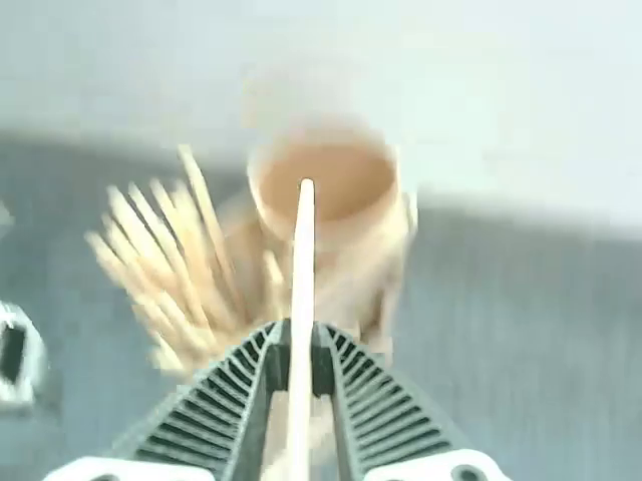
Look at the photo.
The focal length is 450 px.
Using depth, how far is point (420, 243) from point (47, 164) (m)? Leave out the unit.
0.508
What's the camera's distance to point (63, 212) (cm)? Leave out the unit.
54.6
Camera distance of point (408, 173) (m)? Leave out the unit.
0.448
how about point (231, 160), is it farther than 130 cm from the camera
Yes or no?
no
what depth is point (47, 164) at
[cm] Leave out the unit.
61.3
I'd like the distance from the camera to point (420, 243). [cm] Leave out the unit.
48.1
